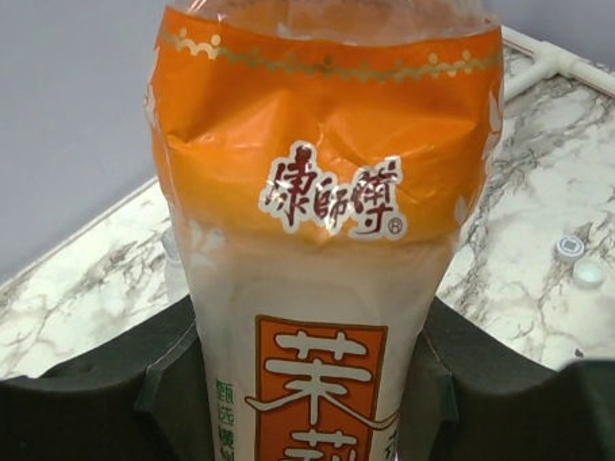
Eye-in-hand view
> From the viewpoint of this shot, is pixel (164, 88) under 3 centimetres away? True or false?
false
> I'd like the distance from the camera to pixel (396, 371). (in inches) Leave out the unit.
2.9
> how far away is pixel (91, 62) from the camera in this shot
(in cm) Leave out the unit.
64.3
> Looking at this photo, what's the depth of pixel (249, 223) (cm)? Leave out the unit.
7.4
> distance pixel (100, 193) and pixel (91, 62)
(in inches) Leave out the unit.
7.2
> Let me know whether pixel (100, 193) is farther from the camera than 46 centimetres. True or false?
true
